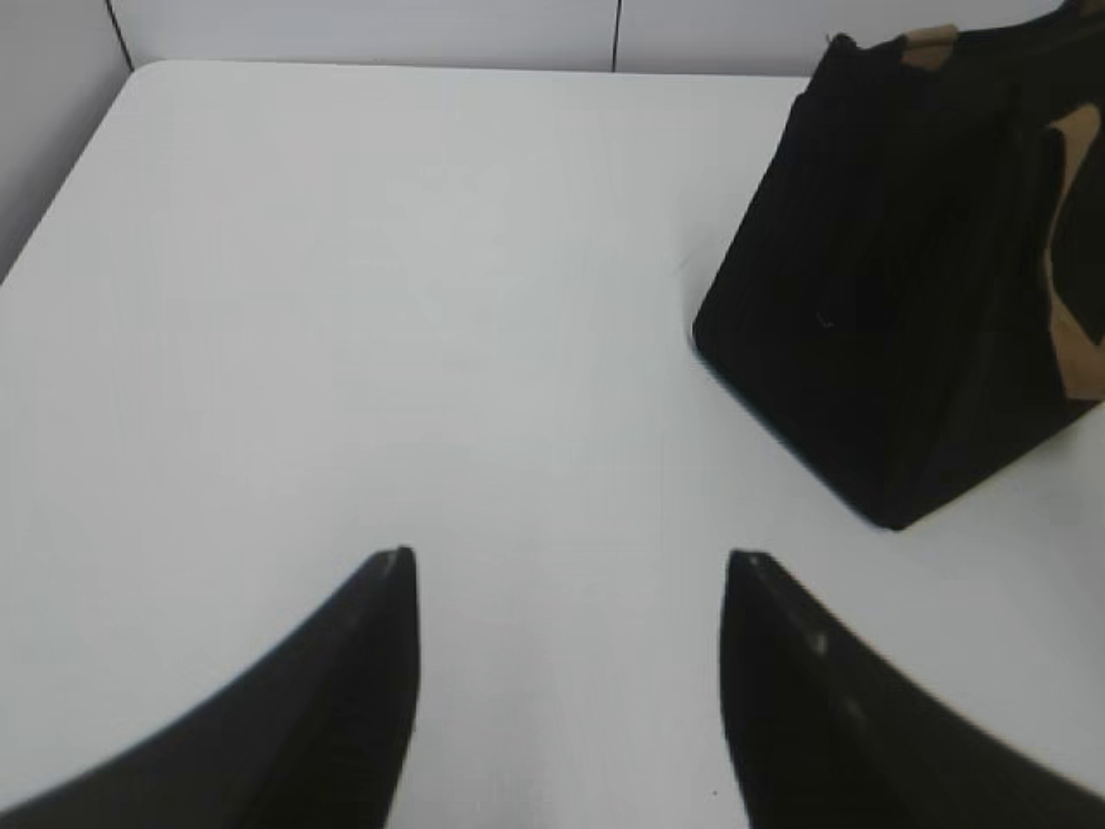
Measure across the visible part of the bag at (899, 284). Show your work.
Actual span ~ 21.0 cm
Edge pixels: (899, 38), (899, 527)
Span in pixels = 527 - 38 = 489 px
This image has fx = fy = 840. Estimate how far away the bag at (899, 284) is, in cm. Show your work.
Depth = focal length * actual span / span in pixels = 840 * 21.0 / 489 = 36.1 cm
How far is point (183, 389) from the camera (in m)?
0.44
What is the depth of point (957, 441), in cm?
36.4
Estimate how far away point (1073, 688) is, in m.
0.36
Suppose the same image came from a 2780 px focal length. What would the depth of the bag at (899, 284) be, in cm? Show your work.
Depth = focal length * actual span / span in pixels = 2780 * 21.0 / 489 = 119.4 cm
